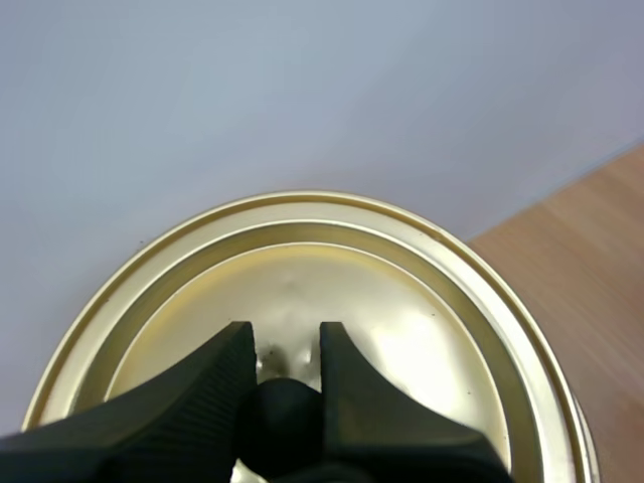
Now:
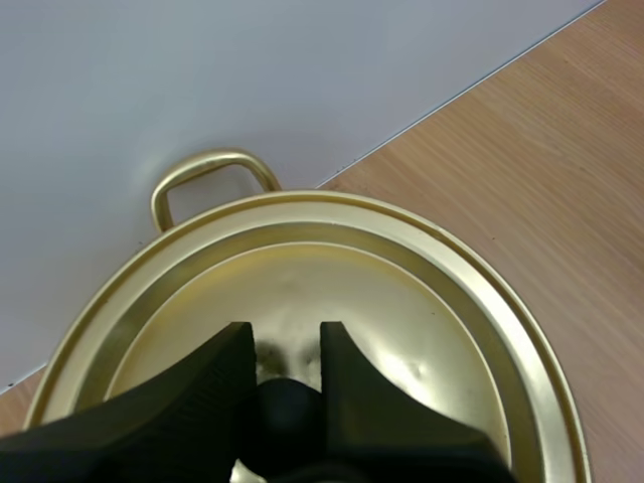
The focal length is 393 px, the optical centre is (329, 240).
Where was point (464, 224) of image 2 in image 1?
[537, 315]
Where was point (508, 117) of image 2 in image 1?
[575, 233]
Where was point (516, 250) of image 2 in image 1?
[581, 340]
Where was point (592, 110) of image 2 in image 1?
out of view
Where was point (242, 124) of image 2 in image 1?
hidden
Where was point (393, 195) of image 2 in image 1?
hidden
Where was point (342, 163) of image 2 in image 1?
hidden
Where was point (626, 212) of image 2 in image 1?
out of view
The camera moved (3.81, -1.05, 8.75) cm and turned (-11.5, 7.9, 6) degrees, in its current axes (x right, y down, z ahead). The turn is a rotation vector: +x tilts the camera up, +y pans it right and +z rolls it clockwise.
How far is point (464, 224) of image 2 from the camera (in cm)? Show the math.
Same point in image 1: (537, 315)
Lens distortion: small
Without the rotation = (537, 315) rotated by (11.5, -7.9, -6) degrees = (472, 215)
Shift in y = 215 - 224 = -9 px, too small to triangulate
Estimated depth ≈ 24.5 cm
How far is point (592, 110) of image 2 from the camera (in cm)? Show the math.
Same point in image 1: out of view, so can't triangulate
Estimated depth ≈ 28.1 cm
